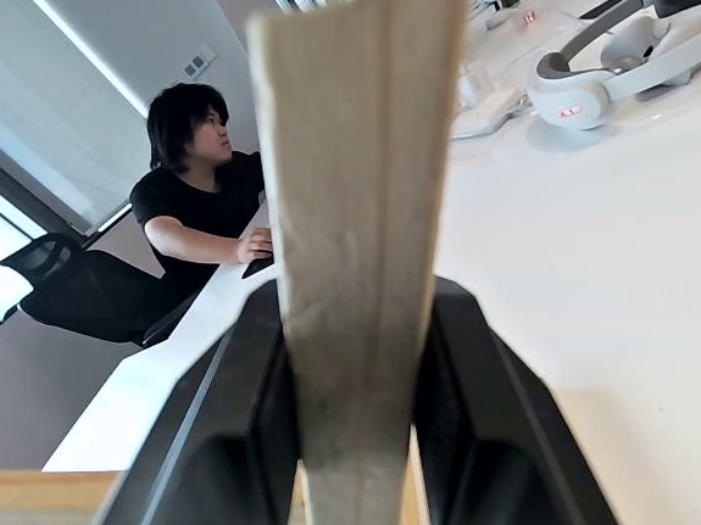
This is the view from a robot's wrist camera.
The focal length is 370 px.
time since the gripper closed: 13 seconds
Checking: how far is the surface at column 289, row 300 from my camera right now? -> 6.0 cm
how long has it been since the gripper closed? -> it's been 13 seconds since the gripper closed.
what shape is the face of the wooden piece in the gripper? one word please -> rectangular
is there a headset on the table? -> yes, at the top right
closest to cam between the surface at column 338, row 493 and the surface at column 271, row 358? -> The surface at column 271, row 358
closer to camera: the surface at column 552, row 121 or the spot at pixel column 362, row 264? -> The spot at pixel column 362, row 264
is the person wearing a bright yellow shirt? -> no, it's black
